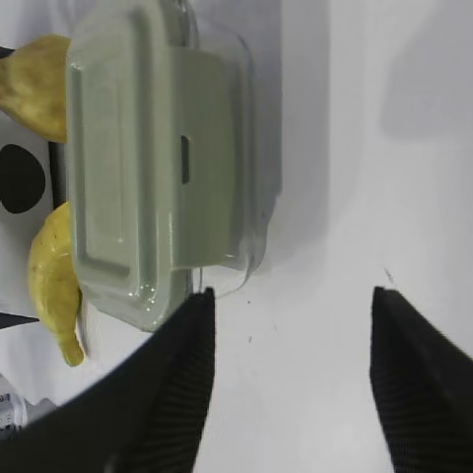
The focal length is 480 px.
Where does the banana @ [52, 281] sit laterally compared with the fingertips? left by 17.5 centimeters
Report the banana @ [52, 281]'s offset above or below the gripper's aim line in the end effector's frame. down by 12.2 centimeters
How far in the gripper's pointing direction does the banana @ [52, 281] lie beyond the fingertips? ~22.0 centimeters
